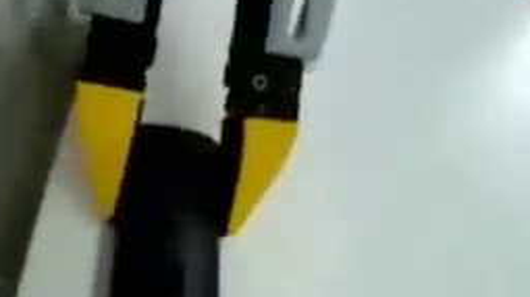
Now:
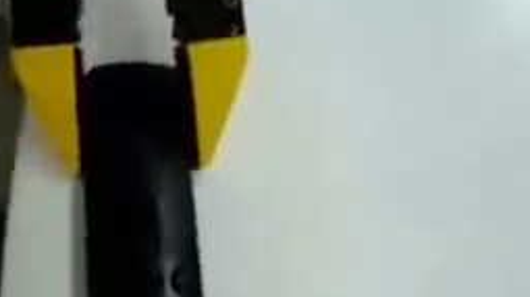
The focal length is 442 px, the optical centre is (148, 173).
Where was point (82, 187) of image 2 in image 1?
[112, 233]
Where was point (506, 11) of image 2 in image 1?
[499, 132]
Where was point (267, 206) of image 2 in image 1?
[279, 281]
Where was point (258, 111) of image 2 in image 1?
[280, 191]
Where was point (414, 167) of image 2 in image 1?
[408, 263]
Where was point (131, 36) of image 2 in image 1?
[175, 100]
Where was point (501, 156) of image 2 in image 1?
[482, 264]
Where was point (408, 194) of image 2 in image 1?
[401, 287]
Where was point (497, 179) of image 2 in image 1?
[477, 283]
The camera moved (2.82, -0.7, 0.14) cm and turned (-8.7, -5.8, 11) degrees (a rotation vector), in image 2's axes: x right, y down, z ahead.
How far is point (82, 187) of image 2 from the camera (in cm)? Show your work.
In image 1: (112, 233)
Lens distortion: small
With the camera's turn undone = (112, 233) rotated by (8.7, 5.8, -11) degrees = (162, 167)
Shift in x = 162 - 82 = 80 px
Pixels from centre = 162 - 148 = 14 px
Depth = (focal length × move right - pixels from centre × move ahead) / shift = (442 × 2.82 - 14 × 0.14) / 80 = (1246.44 - 1.96) / 80 = 1244.48 / 80 = 15.6 cm
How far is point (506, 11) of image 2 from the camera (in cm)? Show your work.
In image 1: (499, 132)
Lens distortion: too large to triangulate
Depth ≈ 22.2 cm
